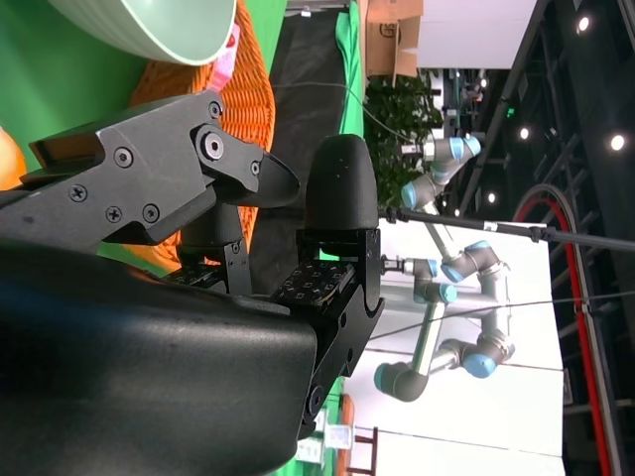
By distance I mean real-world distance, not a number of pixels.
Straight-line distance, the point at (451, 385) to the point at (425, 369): 0.5 m.
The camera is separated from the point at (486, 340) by 1.6 m.
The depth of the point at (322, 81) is 1.2 m.
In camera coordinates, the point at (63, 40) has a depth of 0.3 m.
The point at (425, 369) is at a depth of 1.4 m.
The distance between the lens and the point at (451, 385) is 1.8 m.
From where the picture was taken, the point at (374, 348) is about 1.9 m away.
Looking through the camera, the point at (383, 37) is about 2.2 m away.
